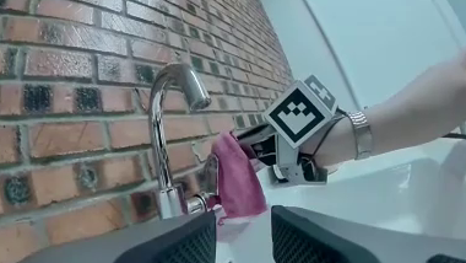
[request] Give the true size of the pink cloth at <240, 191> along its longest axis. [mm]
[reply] 133 mm
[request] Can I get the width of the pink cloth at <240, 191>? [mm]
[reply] 59 mm
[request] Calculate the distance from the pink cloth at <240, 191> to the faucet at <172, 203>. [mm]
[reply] 105 mm
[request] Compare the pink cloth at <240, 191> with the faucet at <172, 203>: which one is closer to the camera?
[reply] the faucet
